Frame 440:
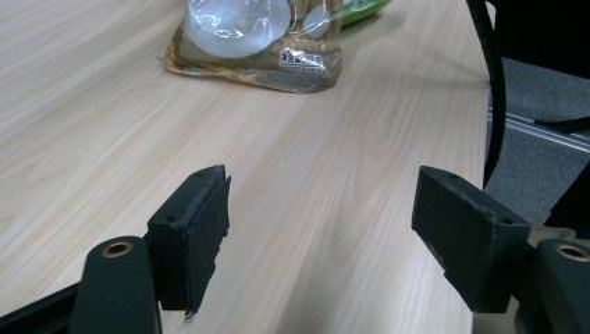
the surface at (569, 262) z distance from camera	6.0 cm
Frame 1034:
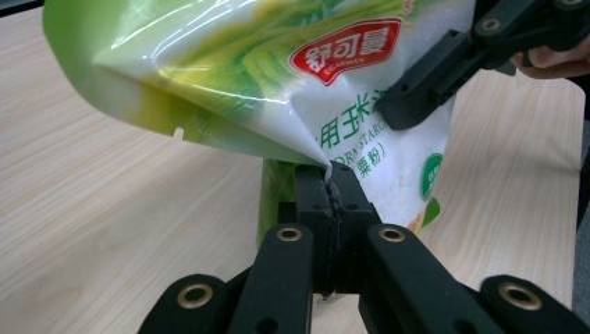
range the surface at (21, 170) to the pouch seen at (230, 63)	22.7 cm
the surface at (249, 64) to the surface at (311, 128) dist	2.7 cm
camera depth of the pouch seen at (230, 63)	8.0 cm
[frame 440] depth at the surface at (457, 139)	21.8 cm
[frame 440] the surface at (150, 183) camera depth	18.2 cm
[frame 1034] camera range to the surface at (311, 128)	9.6 cm
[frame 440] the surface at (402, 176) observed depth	19.5 cm
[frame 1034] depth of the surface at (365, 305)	7.7 cm
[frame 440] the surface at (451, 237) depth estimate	8.4 cm
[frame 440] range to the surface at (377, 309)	14.4 cm
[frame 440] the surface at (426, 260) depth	16.1 cm
